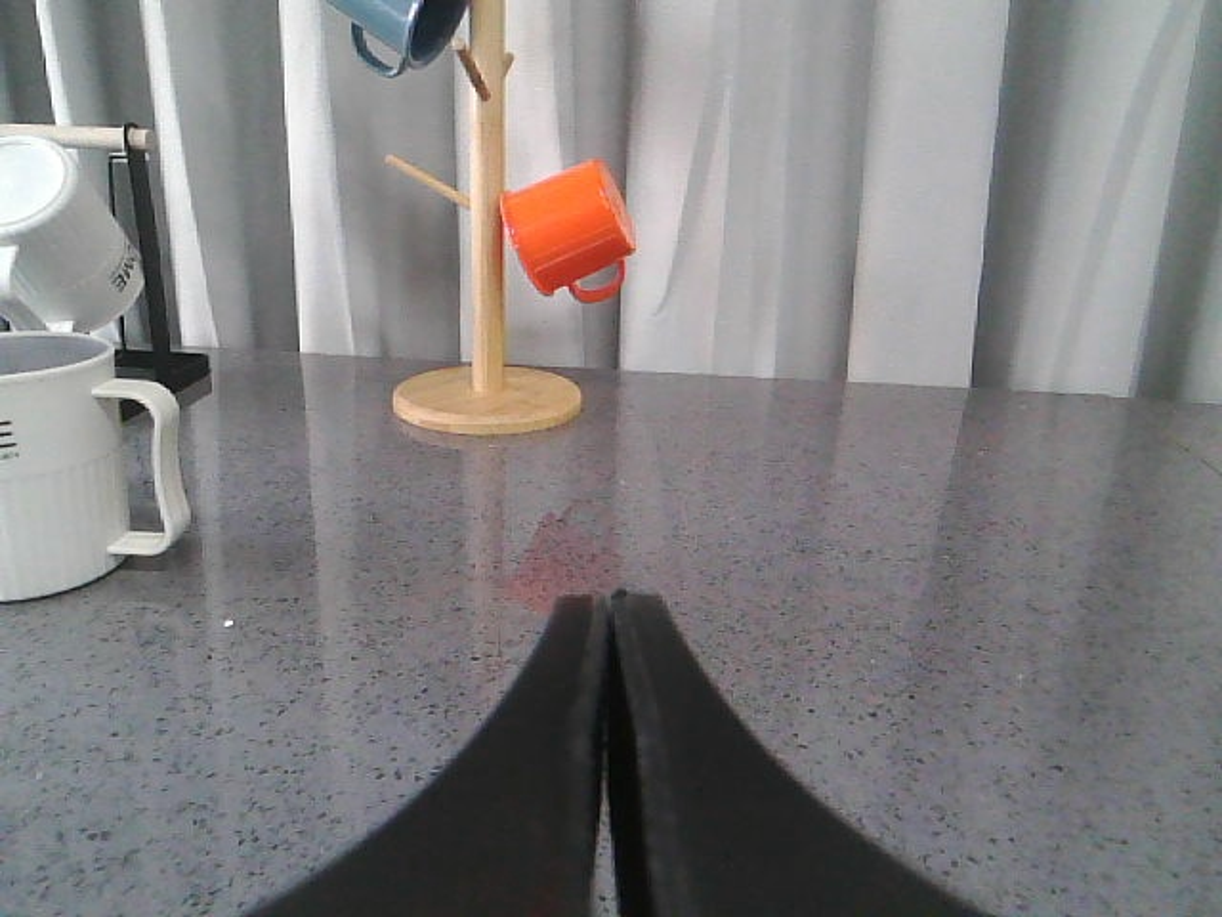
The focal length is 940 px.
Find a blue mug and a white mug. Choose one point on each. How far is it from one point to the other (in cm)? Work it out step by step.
Blue mug: at (405, 37), depth ≈ 58.4 cm
White mug: at (65, 516), depth ≈ 39.6 cm
Difference in the image plane ≈ 29.8 cm
Depth difference = 58.4 - 39.6 = 18.8 cm
Total distance = sqrt(difference in the image plane^2 + depth difference^2) = sqrt(29.8^2 + 18.8^2) = 35.2 cm
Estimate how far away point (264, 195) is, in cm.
79.0
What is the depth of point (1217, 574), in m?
0.45
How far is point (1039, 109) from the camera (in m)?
0.68
